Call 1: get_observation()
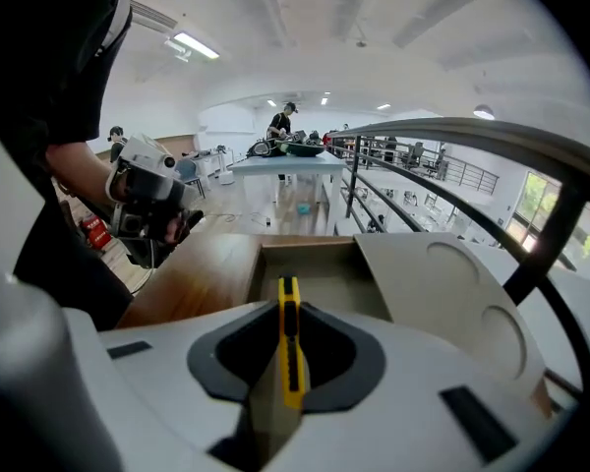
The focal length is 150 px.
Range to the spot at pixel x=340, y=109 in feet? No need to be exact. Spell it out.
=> thirteen feet
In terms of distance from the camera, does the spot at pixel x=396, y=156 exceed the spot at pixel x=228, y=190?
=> yep
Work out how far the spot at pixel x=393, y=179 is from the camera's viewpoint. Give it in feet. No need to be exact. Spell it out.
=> twelve feet
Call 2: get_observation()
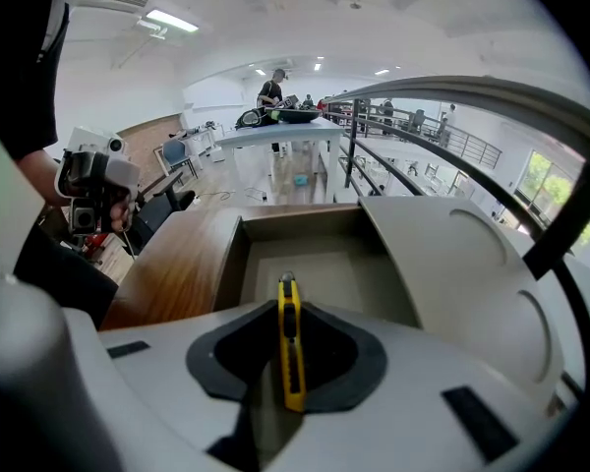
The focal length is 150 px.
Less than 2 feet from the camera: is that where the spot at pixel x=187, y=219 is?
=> yep
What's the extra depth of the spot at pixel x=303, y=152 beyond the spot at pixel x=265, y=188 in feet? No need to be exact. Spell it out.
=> four feet
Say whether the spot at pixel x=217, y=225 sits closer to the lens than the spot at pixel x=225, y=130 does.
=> yep
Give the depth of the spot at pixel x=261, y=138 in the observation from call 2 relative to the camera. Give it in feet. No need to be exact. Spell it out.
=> three feet
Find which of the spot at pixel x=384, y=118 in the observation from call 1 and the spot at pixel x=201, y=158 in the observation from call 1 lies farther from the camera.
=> the spot at pixel x=384, y=118 in the observation from call 1
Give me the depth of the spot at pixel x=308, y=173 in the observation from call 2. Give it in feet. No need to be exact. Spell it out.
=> seven feet
